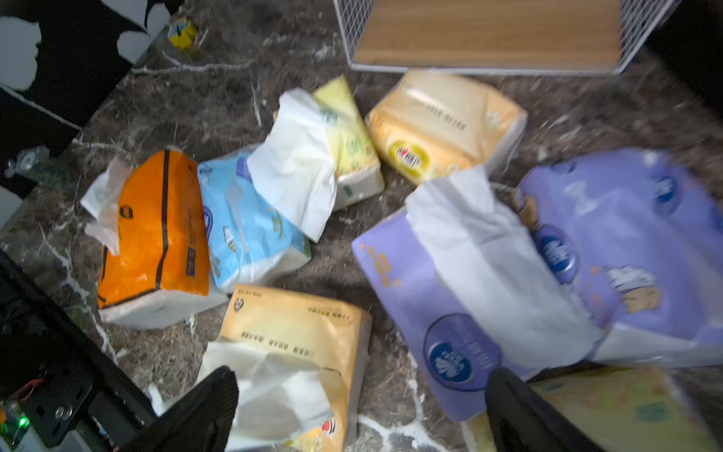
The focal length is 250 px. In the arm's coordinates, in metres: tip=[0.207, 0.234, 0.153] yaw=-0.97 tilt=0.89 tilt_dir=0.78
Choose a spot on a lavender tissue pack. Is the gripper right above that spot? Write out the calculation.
Lavender tissue pack: at (621, 219)
Spot straight below the gripper: (394, 361)
Error right in the picture ≈ 0.161 m
Error up in the picture ≈ 0.085 m
Picture right, in the arm's axes = (cos(yaw), sin(yaw)) = (cos(-0.97), sin(-0.97)) = (0.565, -0.825)
Picture up, in the arm's axes = (-sin(yaw), cos(yaw)) = (0.825, 0.565)
Move = error right * picture right + error up * picture up = 0.161 * (0.565, -0.825) + 0.085 * (0.825, 0.565) = (0.161, -0.085) m
New position = tip + move = (0.207, 0.234) + (0.161, -0.085) = (0.368, 0.149) m
Length of the move = sqrt(0.161^2 + (-0.085)^2) = 0.182 m
Lined up (within 0.02 m)? 0.182 >= 0.02, so no
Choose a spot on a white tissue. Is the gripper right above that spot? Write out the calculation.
White tissue: at (490, 266)
Spot straight below the gripper: (394, 361)
Error right in the picture ≈ 0.067 m
Error up in the picture ≈ 0.052 m
Picture right, in the arm's axes = (cos(yaw), sin(yaw)) = (cos(-0.97), sin(-0.97)) = (0.565, -0.825)
Picture up, in the arm's axes = (-sin(yaw), cos(yaw)) = (0.825, 0.565)
Move = error right * picture right + error up * picture up = 0.067 * (0.565, -0.825) + 0.052 * (0.825, 0.565) = (0.081, -0.026) m
New position = tip + move = (0.207, 0.234) + (0.081, -0.026) = (0.288, 0.208) m
Length of the move = sqrt(0.081^2 + (-0.026)^2) = 0.085 m
Lined up (within 0.02 m)? 0.085 >= 0.02, so no
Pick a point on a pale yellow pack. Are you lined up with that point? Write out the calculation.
Pale yellow pack: at (445, 124)
Spot straight below the gripper: (394, 361)
Error right in the picture ≈ 0.060 m
Error up in the picture ≈ 0.181 m
Picture right, in the arm's axes = (cos(yaw), sin(yaw)) = (cos(-0.97), sin(-0.97)) = (0.565, -0.825)
Picture up, in the arm's axes = (-sin(yaw), cos(yaw)) = (0.825, 0.565)
Move = error right * picture right + error up * picture up = 0.060 * (0.565, -0.825) + 0.181 * (0.825, 0.565) = (0.183, 0.053) m
New position = tip + move = (0.207, 0.234) + (0.183, 0.053) = (0.390, 0.287) m
Length of the move = sqrt(0.183^2 + 0.053^2) = 0.191 m
Lined up (within 0.02 m)? 0.191 >= 0.02, so no
